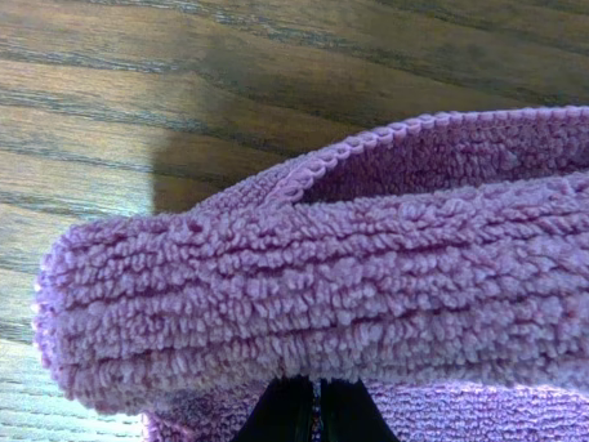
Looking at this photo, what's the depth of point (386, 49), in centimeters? It's about 8.1cm away.
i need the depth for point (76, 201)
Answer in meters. 0.089m from the camera.
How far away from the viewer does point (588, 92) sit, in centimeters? Approximately 8.3cm.
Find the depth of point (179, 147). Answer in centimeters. The depth is 8.6cm.
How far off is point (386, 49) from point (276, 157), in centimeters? Around 3.0cm, point to point.
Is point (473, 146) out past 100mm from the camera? No
